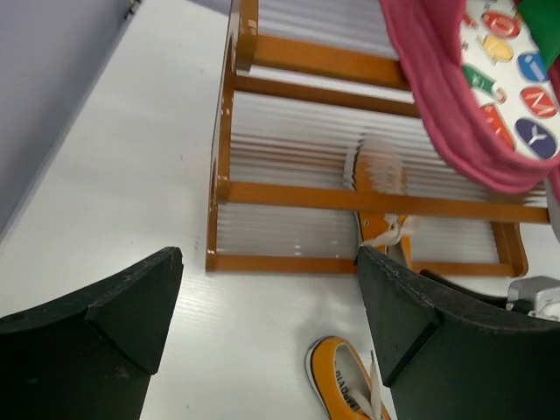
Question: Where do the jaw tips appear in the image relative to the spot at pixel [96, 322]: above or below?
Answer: Above

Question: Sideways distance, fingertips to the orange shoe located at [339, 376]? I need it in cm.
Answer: Right 7.1 cm

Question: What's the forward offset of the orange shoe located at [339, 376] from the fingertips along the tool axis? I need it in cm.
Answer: About 2.1 cm

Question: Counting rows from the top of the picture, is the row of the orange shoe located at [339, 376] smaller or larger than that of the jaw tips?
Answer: Larger

